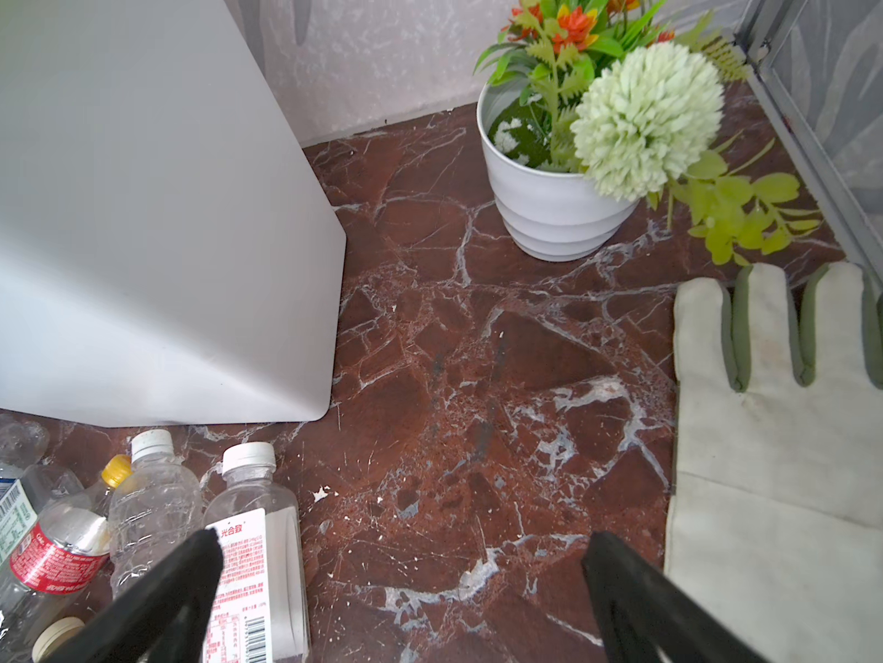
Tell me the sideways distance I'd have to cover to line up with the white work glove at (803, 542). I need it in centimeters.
Right 23.2 centimeters
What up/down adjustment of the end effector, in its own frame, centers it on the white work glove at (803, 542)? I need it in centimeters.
Down 10.6 centimeters
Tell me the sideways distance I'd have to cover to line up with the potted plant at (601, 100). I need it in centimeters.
Right 10.2 centimeters
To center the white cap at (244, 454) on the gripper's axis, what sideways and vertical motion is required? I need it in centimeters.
Left 11.8 centimeters / down 12.3 centimeters
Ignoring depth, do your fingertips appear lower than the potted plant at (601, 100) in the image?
Yes
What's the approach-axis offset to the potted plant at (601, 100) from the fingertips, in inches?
5.8 inches
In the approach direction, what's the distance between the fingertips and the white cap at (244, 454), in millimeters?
162 millimeters
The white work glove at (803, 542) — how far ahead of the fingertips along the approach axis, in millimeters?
75 millimeters
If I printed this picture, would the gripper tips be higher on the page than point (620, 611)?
Yes
